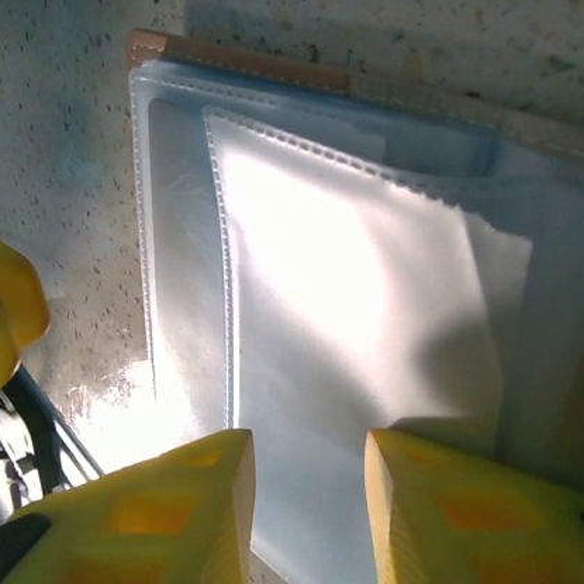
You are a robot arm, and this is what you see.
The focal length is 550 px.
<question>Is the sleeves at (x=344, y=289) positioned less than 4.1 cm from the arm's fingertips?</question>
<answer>Yes.</answer>
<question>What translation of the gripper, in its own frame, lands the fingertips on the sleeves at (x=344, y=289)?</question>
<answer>Right by 0.5 cm / up by 2.7 cm / forward by 0.9 cm.</answer>
